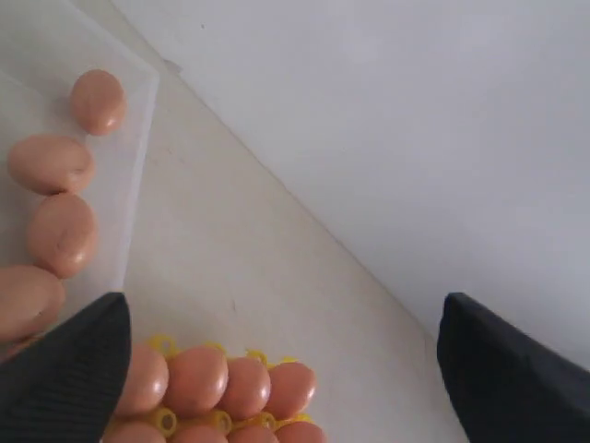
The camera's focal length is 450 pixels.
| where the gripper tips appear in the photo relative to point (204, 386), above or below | above |
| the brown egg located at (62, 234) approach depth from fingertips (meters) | 0.170 |
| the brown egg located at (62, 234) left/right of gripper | left |
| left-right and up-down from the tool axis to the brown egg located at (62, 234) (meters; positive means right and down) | [-0.147, 0.051] |
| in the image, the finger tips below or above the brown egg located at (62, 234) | below |
